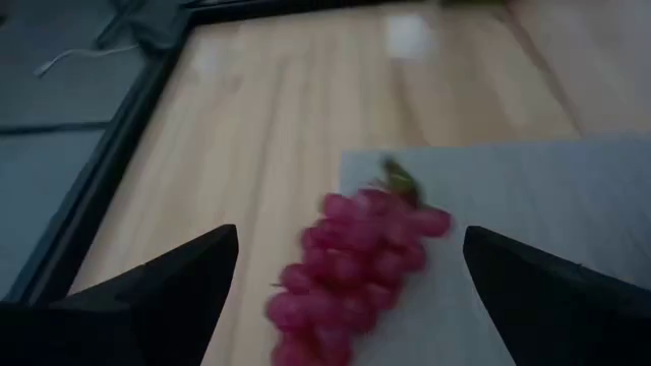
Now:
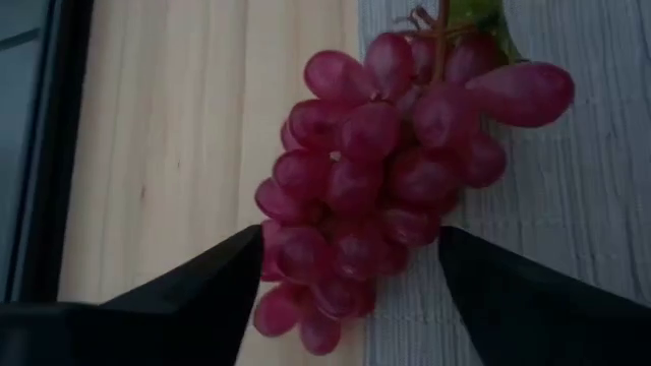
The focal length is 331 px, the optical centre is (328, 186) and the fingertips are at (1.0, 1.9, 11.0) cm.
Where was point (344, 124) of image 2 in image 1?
[346, 232]
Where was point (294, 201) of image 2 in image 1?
[308, 278]
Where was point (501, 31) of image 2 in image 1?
[418, 194]
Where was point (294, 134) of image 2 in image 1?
[313, 237]
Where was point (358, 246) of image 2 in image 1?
[353, 304]
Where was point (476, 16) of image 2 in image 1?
[407, 188]
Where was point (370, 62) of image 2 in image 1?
[358, 202]
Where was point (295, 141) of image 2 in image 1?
[313, 241]
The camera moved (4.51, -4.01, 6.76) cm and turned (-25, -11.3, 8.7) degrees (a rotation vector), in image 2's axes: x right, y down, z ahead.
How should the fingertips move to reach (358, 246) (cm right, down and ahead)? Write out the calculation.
Match in image 1: (353, 304)
Lens distortion: small
Without the rotation = (353, 304) rotated by (25, 11.3, -8.7) degrees = (425, 146)
Disparity in y = 146 - 246 = -100 px
Pixels from centre = 146 - 186 = -40 px
Depth = (focal length × move down - pixels from centre × move ahead) / disparity = (331 × (-4.01) - (-40) × 6.76) / (-100) = (-1327.31 - (-270.4)) / (-100) = -1056.91 / (-100) = 10.6 cm
Right of the camera = (x - centre x) × depth / focal length = (358 - 328) × 10.6 / 331 = 1.0 cm
Down from the camera = (y - centre y) × depth / focal length = (246 - 186) × 10.6 / 331 = 1.9 cm
Offset = (right, down, depth) - fingertips = (1.0, 1.9, 10.6) - (1.0, 1.9, 11.0) = (0.0, 0.0, -0.4) cm
Between the fingers? yes
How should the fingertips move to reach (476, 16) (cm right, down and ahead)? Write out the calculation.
Match in image 1: (407, 188)
Lens distortion: small
Without the rotation = (407, 188) rotated by (25, 11.3, -8.7) degrees = (482, 7)
Disparity in y = 7 - 16 = -9 px, too small to triangulate
Depth by eye ≈ 9.9 cm
Right of the camera = (x - centre x) × depth / focal length = (476 - 328) × 9.9 / 331 = 4.4 cm
Down from the camera = (y - centre y) × depth / focal length = (16 - 186) × 9.9 / 331 = -5.1 cm
Offset = (right, down, depth) - fingertips = (4.4, -5.1, 9.9) - (1.0, 1.9, 11.0) = (3.4, -7.0, -1.1) cm
Between the fingers? no
